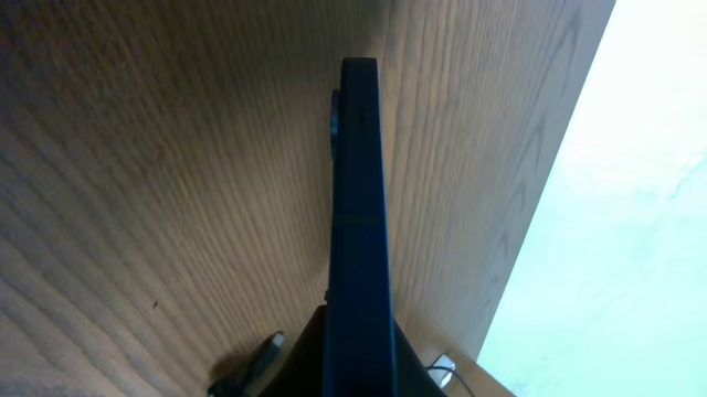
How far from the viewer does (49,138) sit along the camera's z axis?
106 mm

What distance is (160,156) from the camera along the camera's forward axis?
13.2 cm

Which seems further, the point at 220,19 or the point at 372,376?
the point at 220,19

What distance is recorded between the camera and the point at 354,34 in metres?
0.164

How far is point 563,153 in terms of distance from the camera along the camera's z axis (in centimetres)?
50.4

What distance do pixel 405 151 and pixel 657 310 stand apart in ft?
1.787

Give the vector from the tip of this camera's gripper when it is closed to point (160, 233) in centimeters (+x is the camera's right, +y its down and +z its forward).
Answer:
(-8.0, -2.0, 5.2)

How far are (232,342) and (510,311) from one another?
2.411 feet

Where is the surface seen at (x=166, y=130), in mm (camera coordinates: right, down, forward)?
(-68, -25, 128)

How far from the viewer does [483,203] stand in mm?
401

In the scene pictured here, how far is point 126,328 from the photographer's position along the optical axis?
0.522 ft

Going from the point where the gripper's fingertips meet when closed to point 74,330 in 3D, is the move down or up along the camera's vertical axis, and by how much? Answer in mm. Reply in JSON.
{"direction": "down", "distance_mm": 19}

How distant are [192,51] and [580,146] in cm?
50.8

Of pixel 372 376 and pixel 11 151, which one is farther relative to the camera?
pixel 11 151

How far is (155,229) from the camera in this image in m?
0.145

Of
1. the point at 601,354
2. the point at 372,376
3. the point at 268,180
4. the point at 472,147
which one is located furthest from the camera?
the point at 601,354

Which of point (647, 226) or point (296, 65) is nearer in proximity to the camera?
point (296, 65)

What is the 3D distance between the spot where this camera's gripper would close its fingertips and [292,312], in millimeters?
163

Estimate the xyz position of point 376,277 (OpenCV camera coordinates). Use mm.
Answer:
(4, 14, 65)

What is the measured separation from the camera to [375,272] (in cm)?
6.6

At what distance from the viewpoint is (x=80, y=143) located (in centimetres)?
11.3

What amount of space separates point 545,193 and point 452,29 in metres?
0.435

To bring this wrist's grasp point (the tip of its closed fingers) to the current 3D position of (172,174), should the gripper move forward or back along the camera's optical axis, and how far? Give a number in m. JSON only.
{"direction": "forward", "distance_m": 0.043}

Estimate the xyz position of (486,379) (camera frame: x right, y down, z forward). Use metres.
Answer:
(0.377, 0.524, 1.031)

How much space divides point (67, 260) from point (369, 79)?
4.89 inches

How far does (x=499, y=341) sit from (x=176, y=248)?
3.041ft

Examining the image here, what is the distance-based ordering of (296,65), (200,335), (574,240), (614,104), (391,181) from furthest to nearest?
(574,240), (614,104), (391,181), (200,335), (296,65)
